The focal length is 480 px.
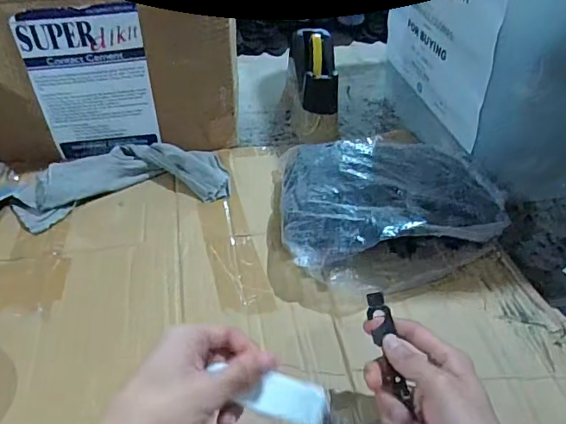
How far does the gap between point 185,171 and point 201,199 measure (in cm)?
4.7

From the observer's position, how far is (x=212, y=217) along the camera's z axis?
0.579m

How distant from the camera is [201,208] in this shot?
0.593 metres

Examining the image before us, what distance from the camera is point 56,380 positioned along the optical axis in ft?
1.378

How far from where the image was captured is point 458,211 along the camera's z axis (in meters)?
0.523

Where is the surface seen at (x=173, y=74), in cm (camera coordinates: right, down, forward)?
(-14.2, -17.9, 62.5)

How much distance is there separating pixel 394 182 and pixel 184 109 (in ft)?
1.018

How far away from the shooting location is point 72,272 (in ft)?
1.650

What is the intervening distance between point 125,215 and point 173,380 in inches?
12.73

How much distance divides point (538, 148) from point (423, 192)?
6.97 inches

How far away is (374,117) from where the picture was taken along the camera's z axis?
820mm

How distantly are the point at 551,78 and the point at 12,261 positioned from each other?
0.613 meters

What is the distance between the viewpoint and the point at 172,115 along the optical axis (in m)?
0.657

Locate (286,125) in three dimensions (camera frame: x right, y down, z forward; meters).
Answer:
(0.005, -0.143, 0.796)

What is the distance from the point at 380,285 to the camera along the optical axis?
20.07 inches

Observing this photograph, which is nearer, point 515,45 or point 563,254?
point 515,45

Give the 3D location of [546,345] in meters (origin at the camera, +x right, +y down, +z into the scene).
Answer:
(0.250, 0.126, 0.465)

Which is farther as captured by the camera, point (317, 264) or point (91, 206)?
point (91, 206)

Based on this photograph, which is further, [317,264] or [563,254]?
[563,254]

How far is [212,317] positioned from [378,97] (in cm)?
53.3

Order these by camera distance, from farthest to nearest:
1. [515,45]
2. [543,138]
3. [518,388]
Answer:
[543,138] → [515,45] → [518,388]

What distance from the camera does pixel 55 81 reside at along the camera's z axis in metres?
0.587

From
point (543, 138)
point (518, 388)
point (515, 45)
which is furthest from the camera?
point (543, 138)
